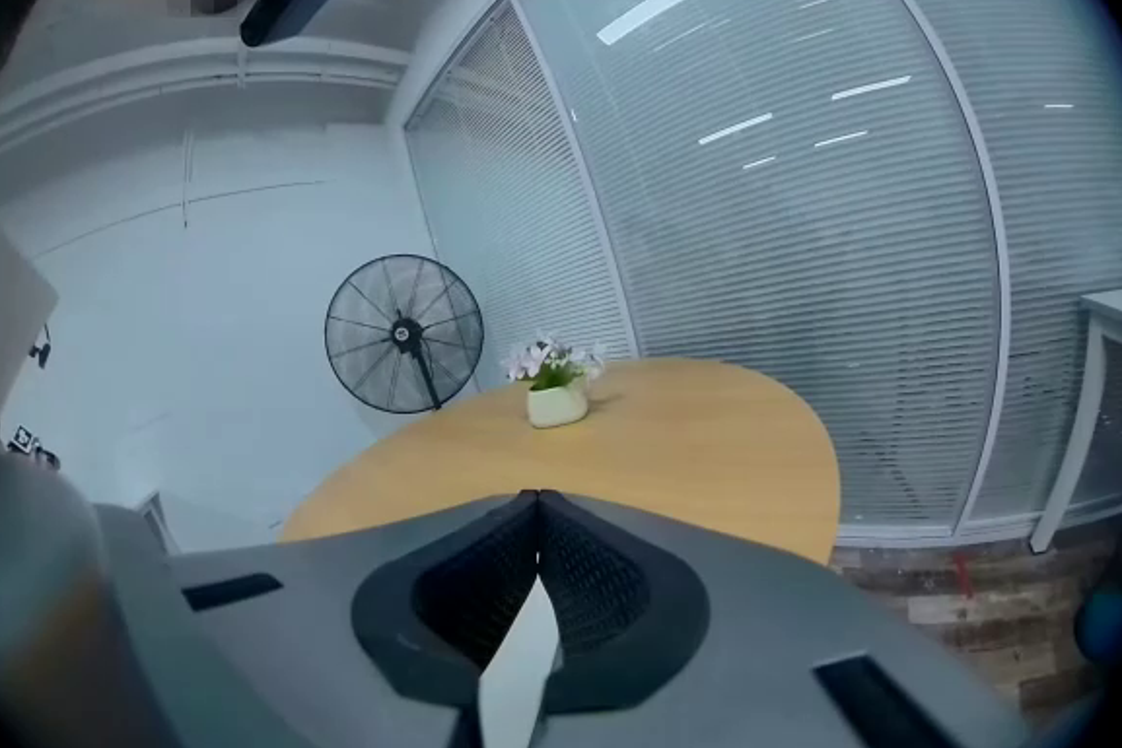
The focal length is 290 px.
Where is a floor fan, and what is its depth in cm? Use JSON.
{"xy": [405, 333], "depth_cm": 138.5}
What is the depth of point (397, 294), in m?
1.366
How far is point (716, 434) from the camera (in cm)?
37.0
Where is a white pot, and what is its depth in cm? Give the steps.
Location: (557, 407)
Endpoints: (527, 413), (585, 397)
Span in pixels = √((585 − 527)² + (413 − 397)²) = 60 px
Actual span ≈ 12.1 cm
Depth = focal length × actual span / span in pixels = 290 × 12.1 / 60 = 58.5 cm
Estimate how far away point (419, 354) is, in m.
1.428
